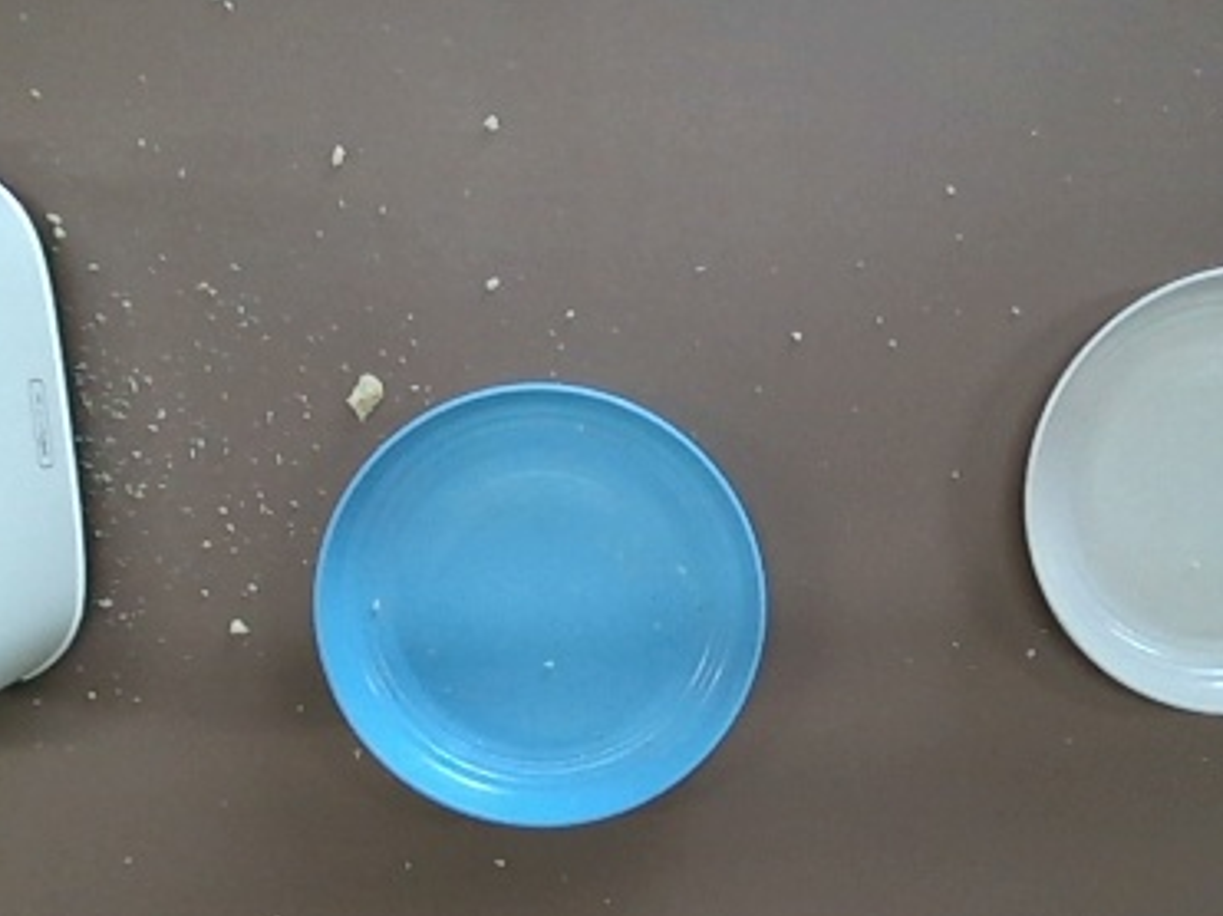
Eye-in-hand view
What depth would a depth sensor at the camera report for the blue plate? No need to be exact. Say it as you would aloud.
Twenty-three inches

how wide the blue plate is? No need to be exact. Say it as you would aloud.
Eight inches

